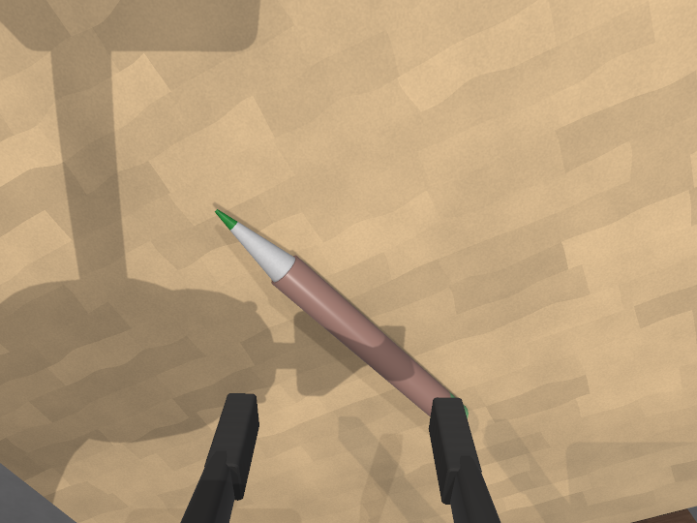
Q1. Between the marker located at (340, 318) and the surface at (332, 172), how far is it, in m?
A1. 0.051 m

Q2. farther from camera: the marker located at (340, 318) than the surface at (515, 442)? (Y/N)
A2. N

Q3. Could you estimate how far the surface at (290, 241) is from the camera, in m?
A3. 0.161 m

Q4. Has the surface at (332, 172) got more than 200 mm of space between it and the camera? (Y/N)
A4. N

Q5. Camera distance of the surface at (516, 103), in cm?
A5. 13.8 cm

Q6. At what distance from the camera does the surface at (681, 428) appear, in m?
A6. 0.203 m

